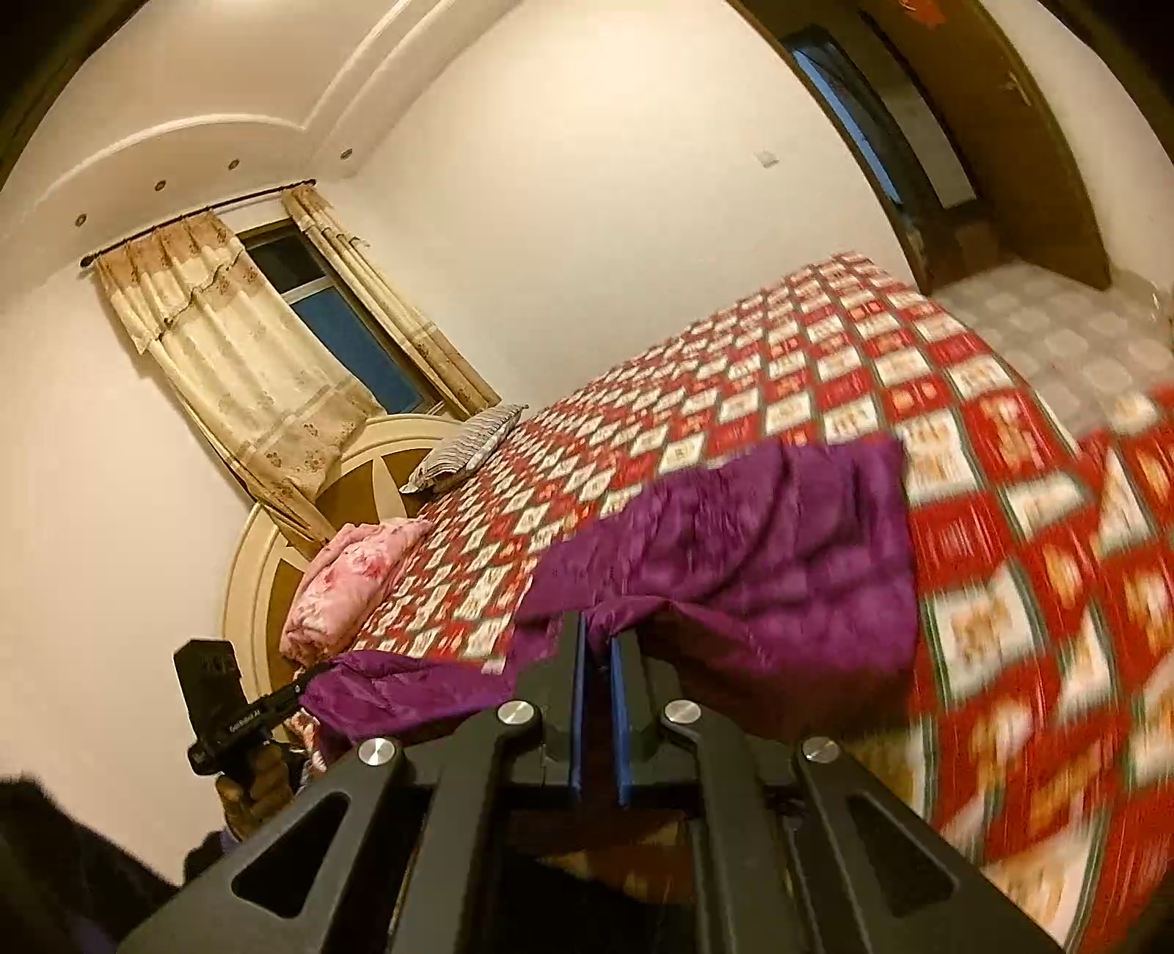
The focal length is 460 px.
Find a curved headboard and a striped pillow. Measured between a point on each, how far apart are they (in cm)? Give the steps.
Curved headboard: at (360, 492), depth ≈ 183.7 cm
Striped pillow: at (458, 455), depth ≈ 188.5 cm
Offset across the image ≈ 48.4 cm
Depth offset = 188.5 − 183.7 = 4.8 cm
Total distance = √(offset across the image² + depth offset²) = √(48.4² + 4.8²) = 48.6 cm
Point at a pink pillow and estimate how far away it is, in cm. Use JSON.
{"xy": [352, 574], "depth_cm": 122.7}
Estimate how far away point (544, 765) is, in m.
0.071
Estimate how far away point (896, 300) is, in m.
0.681
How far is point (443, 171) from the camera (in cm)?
220.9
